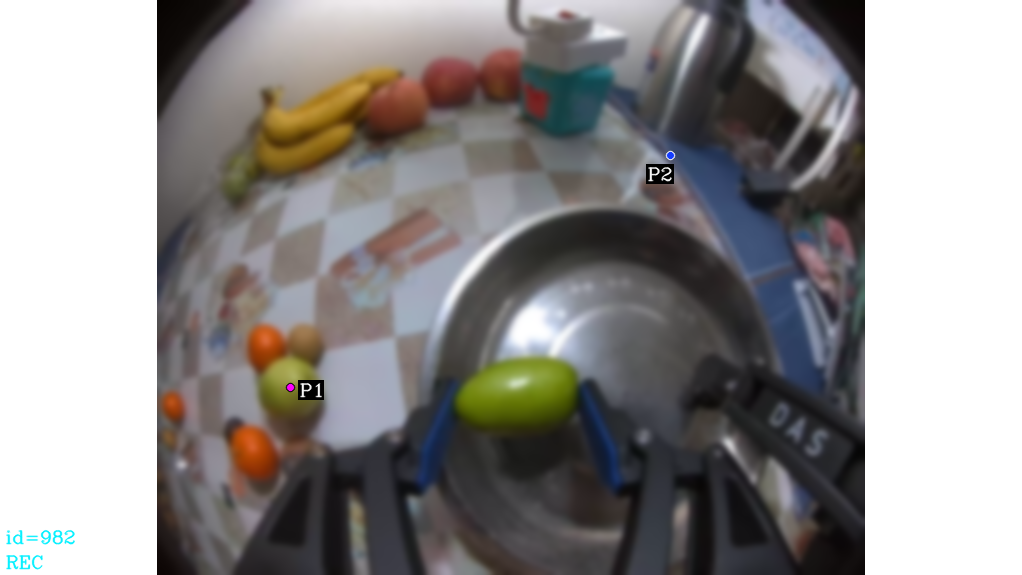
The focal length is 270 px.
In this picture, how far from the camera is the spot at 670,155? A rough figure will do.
257 millimeters
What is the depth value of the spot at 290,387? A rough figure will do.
110 millimeters
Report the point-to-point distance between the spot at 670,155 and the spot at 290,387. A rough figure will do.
425 millimeters
